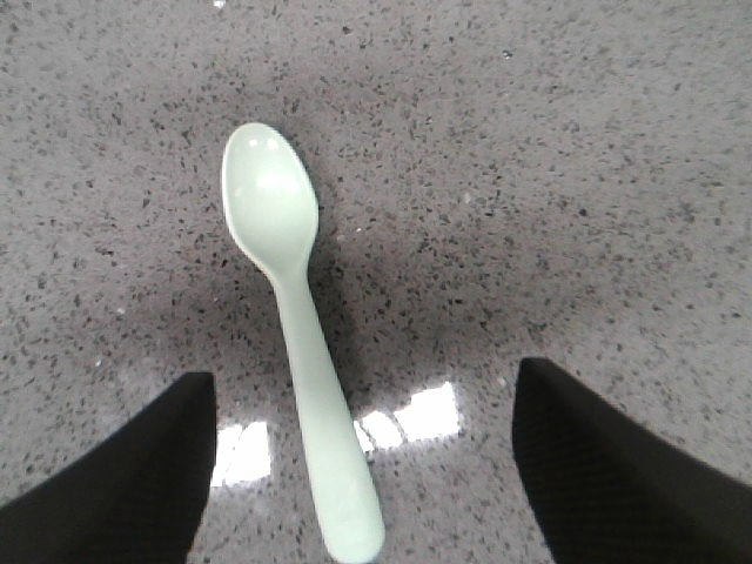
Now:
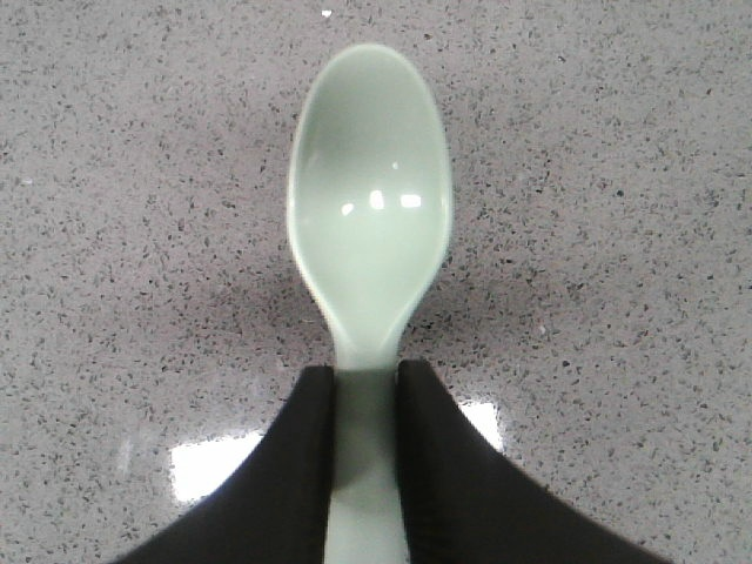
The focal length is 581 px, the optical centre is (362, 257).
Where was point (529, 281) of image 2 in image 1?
[482, 323]
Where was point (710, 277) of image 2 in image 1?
[688, 306]
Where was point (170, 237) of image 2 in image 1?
[30, 297]
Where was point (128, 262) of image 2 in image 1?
out of view
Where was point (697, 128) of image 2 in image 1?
[666, 131]
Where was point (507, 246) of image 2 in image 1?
[454, 282]
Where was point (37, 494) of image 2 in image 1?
out of view
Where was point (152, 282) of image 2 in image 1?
[8, 356]
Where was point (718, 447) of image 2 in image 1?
hidden
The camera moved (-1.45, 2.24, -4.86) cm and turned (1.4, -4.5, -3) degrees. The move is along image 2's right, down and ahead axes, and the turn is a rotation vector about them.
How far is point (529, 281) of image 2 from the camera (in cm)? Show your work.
In image 1: (482, 323)
Lens distortion: small
Without the rotation = (482, 323) rotated by (-1.4, 4.5, 3) degrees = (527, 346)
Shift in y = 346 − 281 = 65 px
Pixels from centre = 346 − 257 = 89 px
Depth = (focal length × move down − pixels from centre × move ahead) ÷ shift = (581 × 2.24 − 89 × (-4.86)) ÷ 65 = (1301.44 − (-432.54)) ÷ 65 = 1733.98 ÷ 65 = 26.7 cm
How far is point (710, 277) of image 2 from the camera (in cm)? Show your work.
In image 1: (688, 306)
Lens distortion: small
Without the rotation = (688, 306) rotated by (-1.4, 4.5, 3) degrees = (748, 342)
Shift in y = 342 − 277 = 65 px
Pixels from centre = 342 − 257 = 85 px
Depth = (focal length × move down − pixels from centre × move ahead) ÷ shift = (581 × 2.24 − 85 × (-4.86)) ÷ 65 = (1301.44 − (-413.1)) ÷ 65 = 1714.54 ÷ 65 = 26.4 cm
